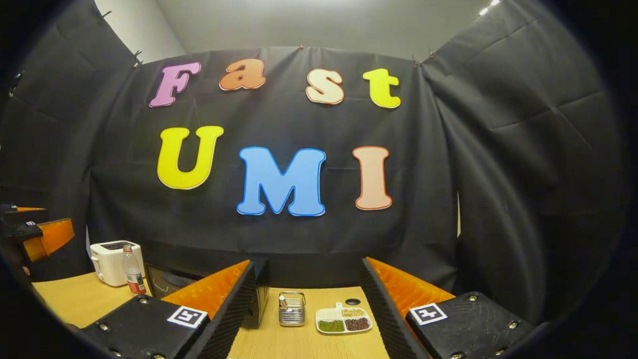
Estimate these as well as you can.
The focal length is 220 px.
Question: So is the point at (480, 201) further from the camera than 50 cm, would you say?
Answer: yes

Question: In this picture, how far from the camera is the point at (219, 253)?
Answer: Close to 73.8 cm.

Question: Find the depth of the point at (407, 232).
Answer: 80.9 cm from the camera.

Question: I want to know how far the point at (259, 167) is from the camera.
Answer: It's 80.7 cm away.

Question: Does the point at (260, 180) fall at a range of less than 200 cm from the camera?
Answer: yes

